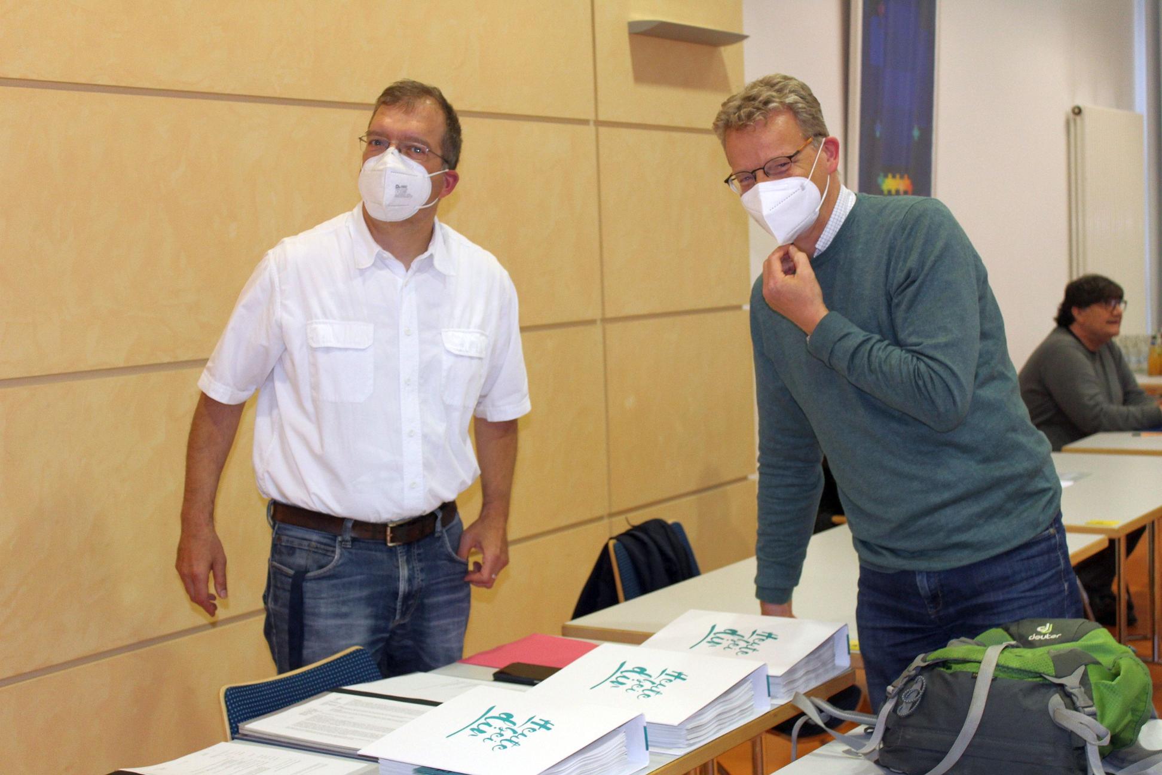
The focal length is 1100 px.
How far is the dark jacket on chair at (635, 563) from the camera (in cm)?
291.6
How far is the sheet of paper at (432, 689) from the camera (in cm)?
175.1
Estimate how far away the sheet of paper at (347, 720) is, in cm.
158.2
